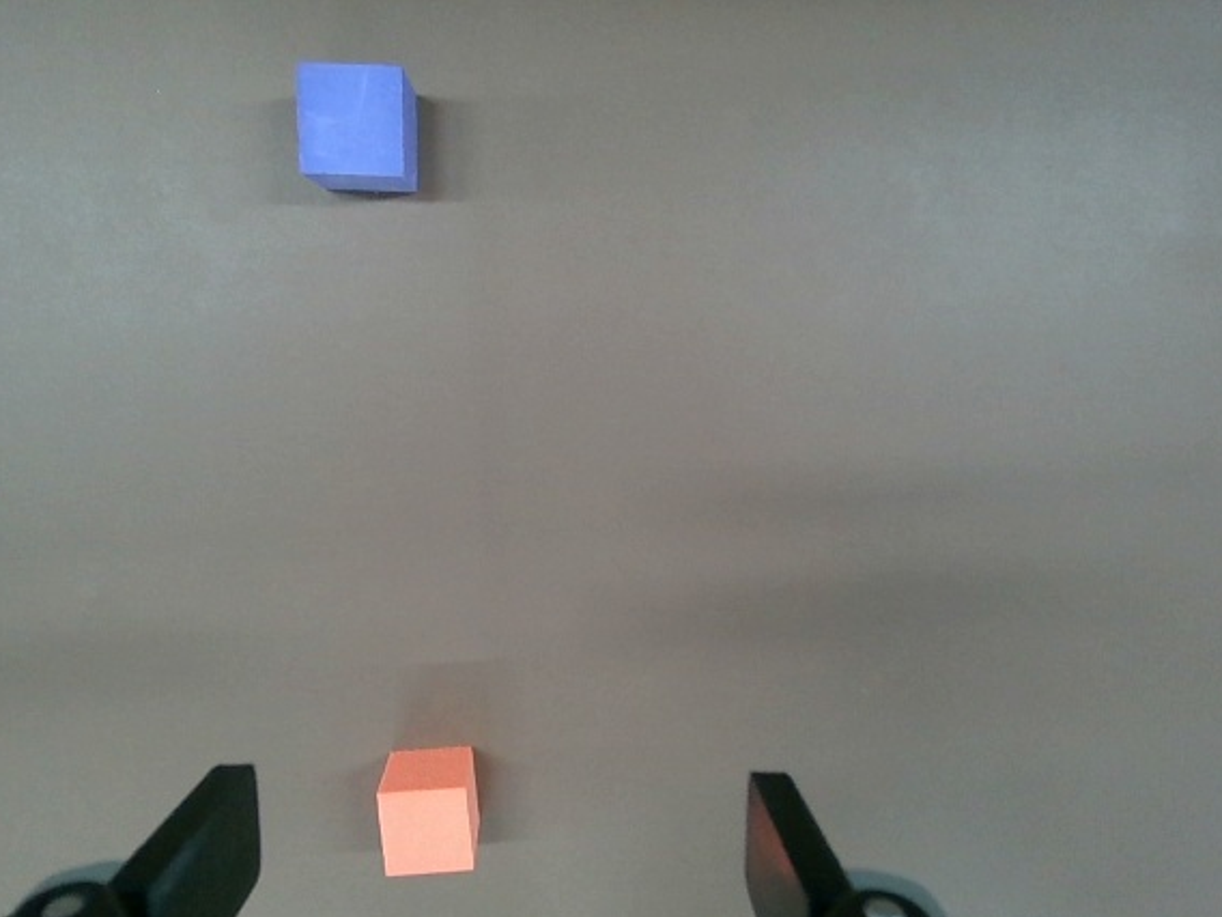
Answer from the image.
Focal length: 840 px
(1) Ignore everything else; how wide is the blue block at pixel (356, 108) (centimetres)?
Solution: Approximately 6.7 centimeters.
